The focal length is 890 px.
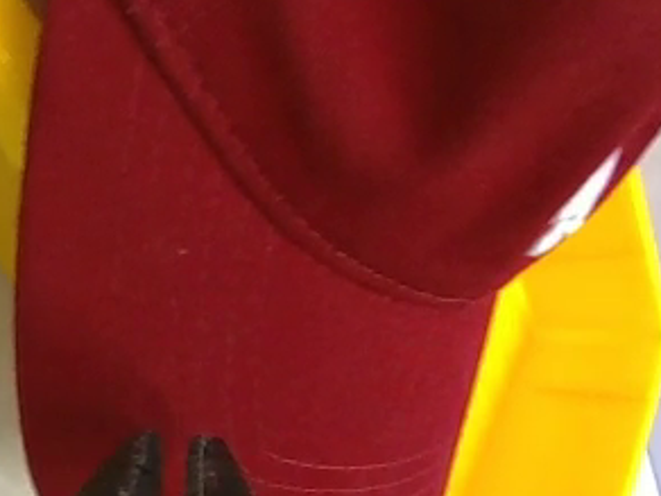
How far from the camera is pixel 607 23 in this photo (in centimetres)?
14.4

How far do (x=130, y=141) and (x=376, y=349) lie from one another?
69mm

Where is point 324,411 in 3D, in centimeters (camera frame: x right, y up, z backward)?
(-0.1, -3.3, -17.7)

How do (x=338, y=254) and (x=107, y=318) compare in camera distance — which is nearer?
(x=107, y=318)

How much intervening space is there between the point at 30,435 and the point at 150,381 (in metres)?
0.02

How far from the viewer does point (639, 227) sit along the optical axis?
40.4 centimetres

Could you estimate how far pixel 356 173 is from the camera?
164 millimetres

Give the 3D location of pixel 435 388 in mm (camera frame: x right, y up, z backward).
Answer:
(23, -31, -198)

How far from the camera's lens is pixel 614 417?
1.340 feet

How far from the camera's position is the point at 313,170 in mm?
163

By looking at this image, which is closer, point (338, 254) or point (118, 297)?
point (118, 297)

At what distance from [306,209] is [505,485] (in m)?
0.27

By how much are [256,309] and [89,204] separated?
0.04 metres

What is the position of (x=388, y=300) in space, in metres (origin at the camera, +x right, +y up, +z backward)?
(0.011, -0.011, -0.181)

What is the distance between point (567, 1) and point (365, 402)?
84mm

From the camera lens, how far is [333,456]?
0.593 ft

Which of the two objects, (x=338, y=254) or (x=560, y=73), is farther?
(x=338, y=254)

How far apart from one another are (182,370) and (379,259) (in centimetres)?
4.4

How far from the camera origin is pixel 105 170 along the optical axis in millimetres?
142

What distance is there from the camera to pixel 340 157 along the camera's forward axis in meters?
0.16

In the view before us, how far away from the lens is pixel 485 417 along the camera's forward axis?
1.348ft
